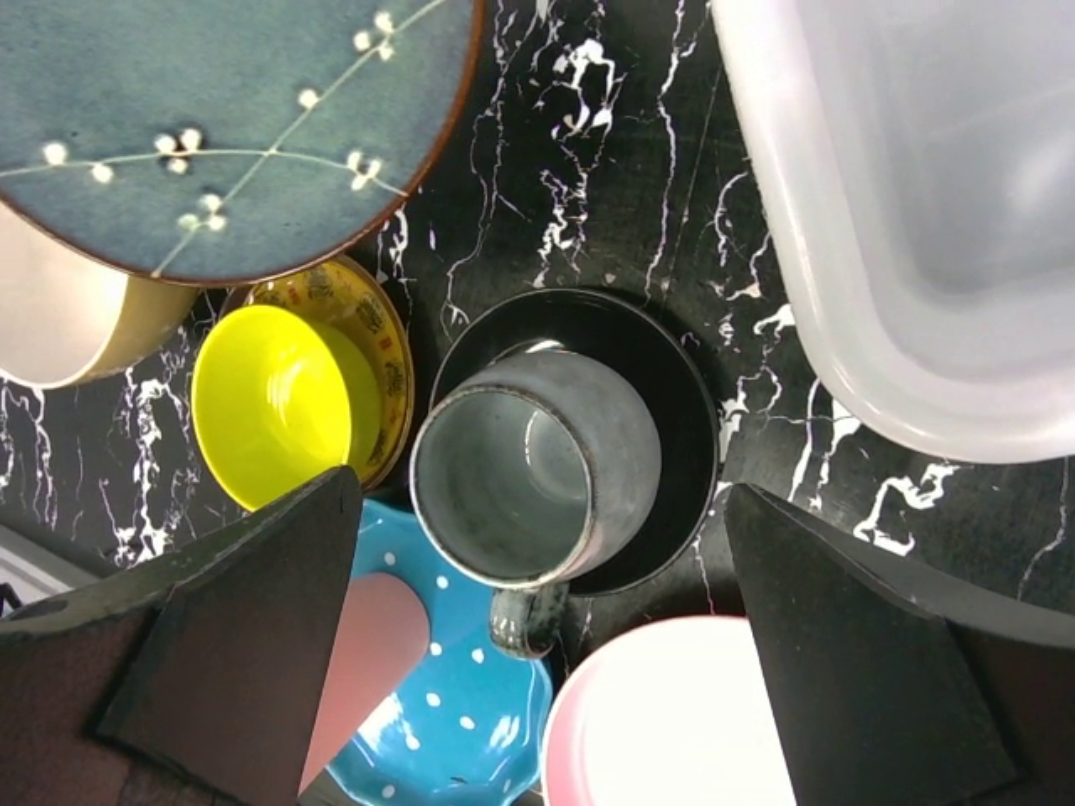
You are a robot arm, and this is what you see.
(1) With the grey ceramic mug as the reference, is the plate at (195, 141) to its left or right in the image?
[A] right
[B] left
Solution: B
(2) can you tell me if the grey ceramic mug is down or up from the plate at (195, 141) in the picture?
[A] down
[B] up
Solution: A
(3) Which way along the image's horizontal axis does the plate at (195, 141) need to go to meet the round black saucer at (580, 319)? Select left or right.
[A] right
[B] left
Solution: A
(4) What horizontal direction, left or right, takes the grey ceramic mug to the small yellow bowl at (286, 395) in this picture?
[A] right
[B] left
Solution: B
